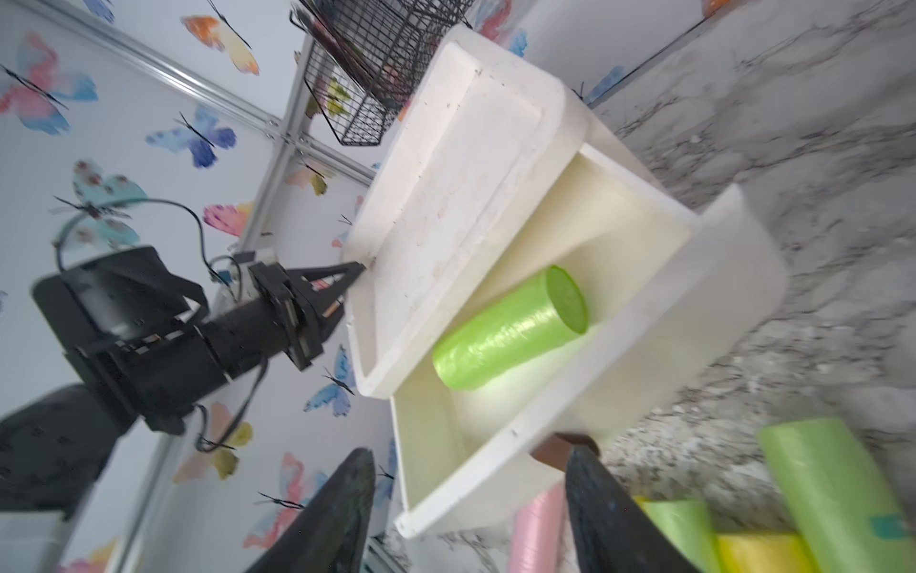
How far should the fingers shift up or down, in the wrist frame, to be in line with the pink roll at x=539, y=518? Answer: 10.8 inches down
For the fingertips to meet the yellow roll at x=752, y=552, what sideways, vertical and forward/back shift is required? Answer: 7.7 inches to the right, 6.2 inches down, 2.2 inches forward
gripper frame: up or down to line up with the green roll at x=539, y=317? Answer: Down
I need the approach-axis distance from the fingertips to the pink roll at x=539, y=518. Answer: Approx. 5.6 inches
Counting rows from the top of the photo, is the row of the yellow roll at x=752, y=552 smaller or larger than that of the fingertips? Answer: Larger
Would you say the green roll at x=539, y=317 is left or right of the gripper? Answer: Right
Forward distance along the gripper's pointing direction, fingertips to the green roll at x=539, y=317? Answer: Approx. 4.6 inches
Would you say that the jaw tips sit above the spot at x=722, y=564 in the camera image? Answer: Yes
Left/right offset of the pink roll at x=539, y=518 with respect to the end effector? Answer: 3.3 inches to the right
